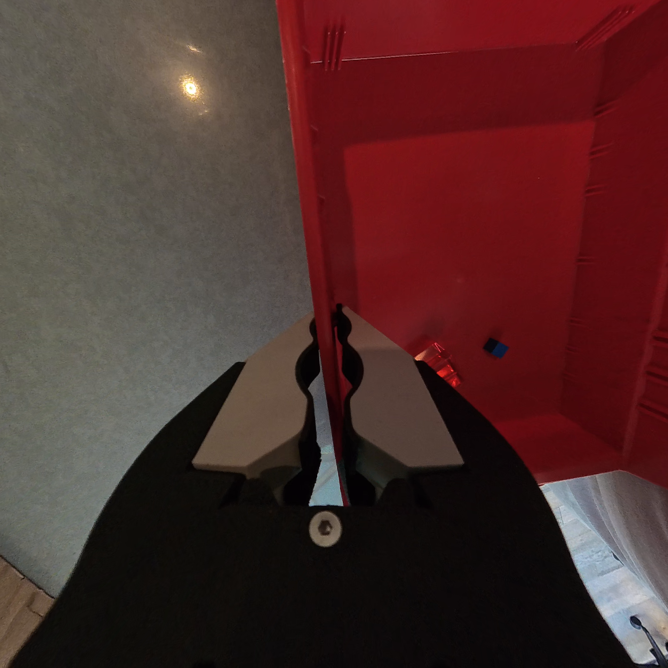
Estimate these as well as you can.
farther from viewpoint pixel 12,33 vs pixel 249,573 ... Pixel 12,33.
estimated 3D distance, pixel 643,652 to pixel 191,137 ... 3.53m.
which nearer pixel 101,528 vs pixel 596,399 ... Pixel 101,528.
